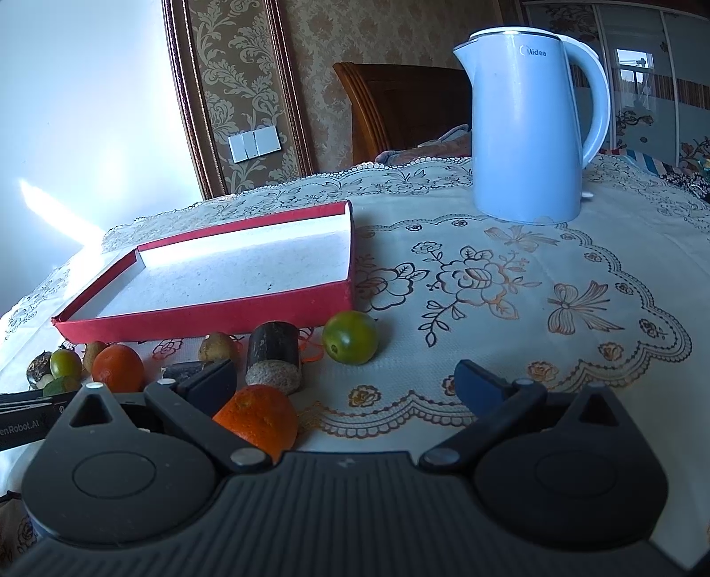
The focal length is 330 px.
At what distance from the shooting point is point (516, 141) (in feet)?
1.039

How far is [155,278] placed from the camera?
0.389 m

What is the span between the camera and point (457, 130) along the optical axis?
5.055 ft

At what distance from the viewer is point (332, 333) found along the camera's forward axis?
0.645ft

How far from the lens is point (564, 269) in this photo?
24.7 centimetres

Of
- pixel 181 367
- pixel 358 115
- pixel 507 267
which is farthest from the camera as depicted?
pixel 358 115

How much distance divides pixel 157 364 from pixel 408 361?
0.195m

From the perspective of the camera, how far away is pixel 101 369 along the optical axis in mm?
189

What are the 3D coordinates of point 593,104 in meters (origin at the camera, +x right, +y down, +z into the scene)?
(0.335, -0.236, 0.302)

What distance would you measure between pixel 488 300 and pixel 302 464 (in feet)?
0.711

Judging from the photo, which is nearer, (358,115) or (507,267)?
(507,267)

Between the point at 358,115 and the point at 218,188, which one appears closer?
the point at 218,188

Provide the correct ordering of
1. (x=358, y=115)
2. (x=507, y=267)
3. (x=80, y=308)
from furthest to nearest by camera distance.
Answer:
(x=358, y=115) > (x=80, y=308) > (x=507, y=267)

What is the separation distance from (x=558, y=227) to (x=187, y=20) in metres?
1.138

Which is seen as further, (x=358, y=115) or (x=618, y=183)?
(x=358, y=115)

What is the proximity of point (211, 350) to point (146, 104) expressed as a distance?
38.94 inches

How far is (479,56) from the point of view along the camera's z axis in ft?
0.976

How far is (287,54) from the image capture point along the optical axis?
0.984 metres

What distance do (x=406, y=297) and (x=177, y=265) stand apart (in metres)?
0.318

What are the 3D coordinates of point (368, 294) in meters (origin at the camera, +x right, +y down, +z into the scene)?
(0.019, 0.011, 0.272)

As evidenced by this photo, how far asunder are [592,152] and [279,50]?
3.499 ft

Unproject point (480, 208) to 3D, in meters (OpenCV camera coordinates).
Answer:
(0.176, -0.094, 0.398)

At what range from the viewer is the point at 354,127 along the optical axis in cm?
125.5
